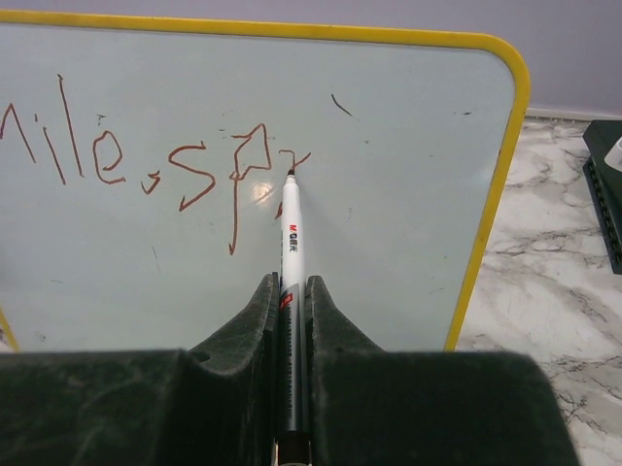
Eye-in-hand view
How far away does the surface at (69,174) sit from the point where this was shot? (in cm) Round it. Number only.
23

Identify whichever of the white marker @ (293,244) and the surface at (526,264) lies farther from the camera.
surface at (526,264)

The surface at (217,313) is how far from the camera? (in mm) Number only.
264

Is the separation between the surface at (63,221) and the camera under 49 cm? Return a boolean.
True

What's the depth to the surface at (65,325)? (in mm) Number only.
299

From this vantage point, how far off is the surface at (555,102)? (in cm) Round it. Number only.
55

